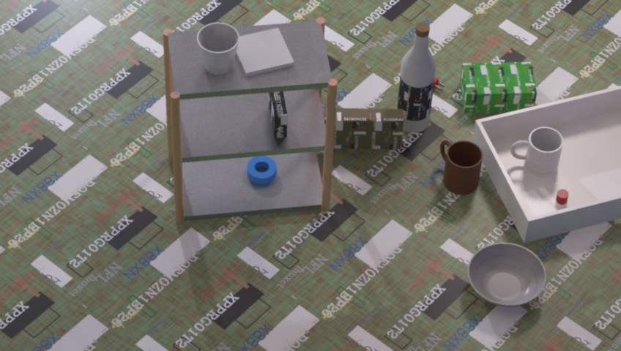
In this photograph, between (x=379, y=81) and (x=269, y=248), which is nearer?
(x=269, y=248)

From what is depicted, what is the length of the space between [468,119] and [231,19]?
0.625 meters

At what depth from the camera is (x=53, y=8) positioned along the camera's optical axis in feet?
14.517

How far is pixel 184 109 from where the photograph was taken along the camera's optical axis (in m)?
3.949

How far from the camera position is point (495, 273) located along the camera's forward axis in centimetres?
395.2

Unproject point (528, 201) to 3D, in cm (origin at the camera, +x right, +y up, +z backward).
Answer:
(47.6, -5.7, -408.4)

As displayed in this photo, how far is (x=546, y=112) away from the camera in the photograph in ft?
13.737

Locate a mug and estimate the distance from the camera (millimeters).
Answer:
[541,151], 4068 millimeters

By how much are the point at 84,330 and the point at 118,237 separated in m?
0.249

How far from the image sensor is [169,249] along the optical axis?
13.032 ft

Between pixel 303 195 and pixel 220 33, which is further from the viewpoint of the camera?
pixel 303 195

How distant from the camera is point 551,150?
4.158 metres

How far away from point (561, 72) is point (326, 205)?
0.700m

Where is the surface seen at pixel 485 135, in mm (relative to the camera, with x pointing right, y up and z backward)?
(386, 88, -4107)

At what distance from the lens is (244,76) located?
3.750 metres

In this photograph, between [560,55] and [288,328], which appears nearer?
[288,328]

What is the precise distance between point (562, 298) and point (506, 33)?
0.778 m

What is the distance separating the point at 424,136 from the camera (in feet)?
13.781
